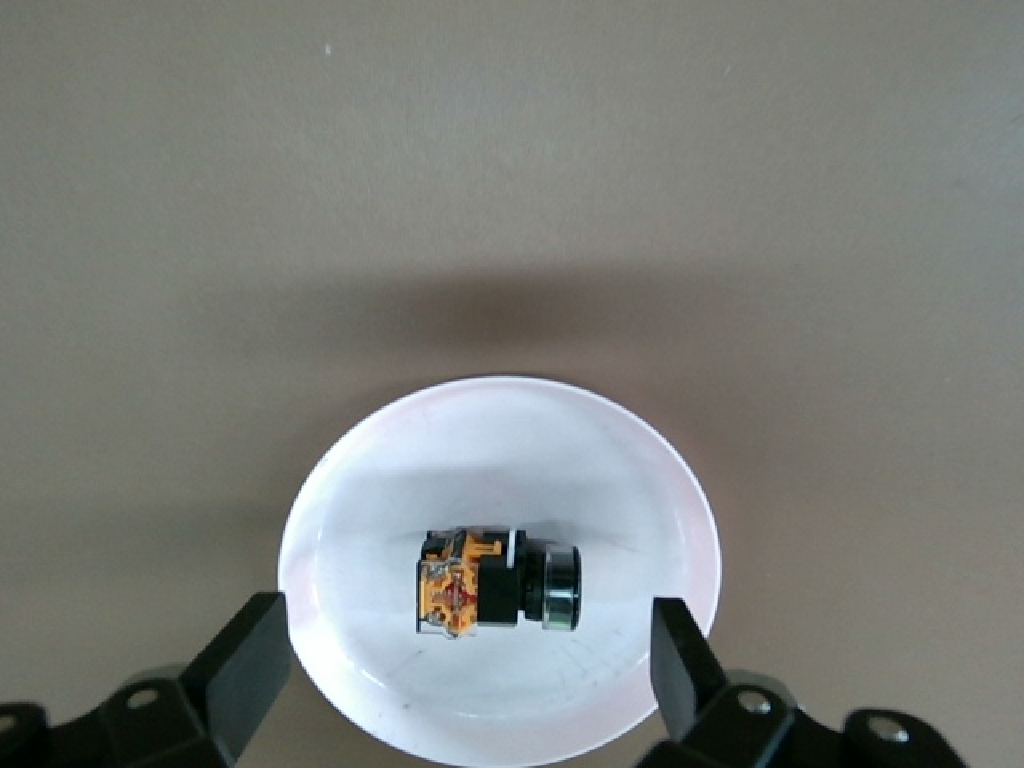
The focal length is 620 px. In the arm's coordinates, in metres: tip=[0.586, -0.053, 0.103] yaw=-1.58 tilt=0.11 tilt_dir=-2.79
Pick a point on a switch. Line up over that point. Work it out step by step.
Switch: pixel (488, 583)
Going straight down, the gripper lands at: (478, 476)
Error right in the image ~ 0.003 m
Error up in the image ~ -0.035 m
Image right, in the arm's axes = (cos(yaw), sin(yaw)) = (cos(-1.58), sin(-1.58)) = (-0.009, -1.000)
Image up, in the arm's axes = (-sin(yaw), cos(yaw)) = (1.000, -0.009)
Move = error right * image right + error up * image up = 0.003 * (-0.009, -1.000) + (-0.035) * (1.000, -0.009) = (-0.035, -0.003) m
Goal = tip + move = (0.586, -0.053) + (-0.035, -0.003) = (0.551, -0.056) m
Length of the move = sqrt((-0.035)**2 + (-0.003)**2) = 0.035 m
Already lined up (within 0.02 m)? 0.035 >= 0.02, so no
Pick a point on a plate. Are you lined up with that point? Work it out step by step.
Plate: pixel (495, 426)
Going straight down, the gripper lands at: (478, 476)
Error right in the image ~ 0.008 m
Error up in the image ~ 0.022 m
Image right, in the arm's axes = (cos(yaw), sin(yaw)) = (cos(-1.58), sin(-1.58)) = (-0.009, -1.000)
Image up, in the arm's axes = (-sin(yaw), cos(yaw)) = (1.000, -0.009)
Move = error right * image right + error up * image up = 0.008 * (-0.009, -1.000) + 0.022 * (1.000, -0.009) = (0.022, -0.008) m
Goal = tip + move = (0.586, -0.053) + (0.022, -0.008) = (0.608, -0.061) m
Length of the move = sqrt(0.022**2 + (-0.008)**2) = 0.023 m
Lined up (within 0.02 m)? 0.023 >= 0.02, so no
